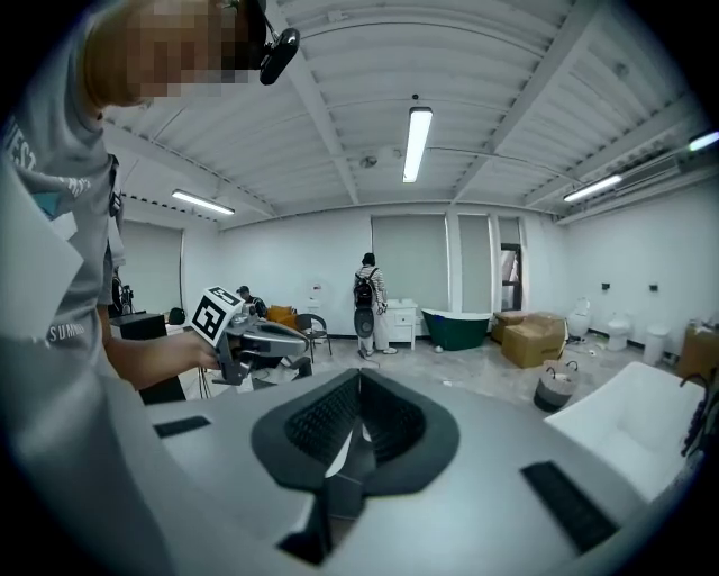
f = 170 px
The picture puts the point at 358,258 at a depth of 3.30 m.
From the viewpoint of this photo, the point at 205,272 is 3.36 m away.
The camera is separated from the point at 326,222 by 3.35 m.
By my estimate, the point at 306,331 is 2.67 m from the camera.
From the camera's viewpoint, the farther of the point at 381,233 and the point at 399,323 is the point at 381,233.
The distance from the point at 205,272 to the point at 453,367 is 5.52 m.
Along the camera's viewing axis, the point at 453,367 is 2.01 m out.
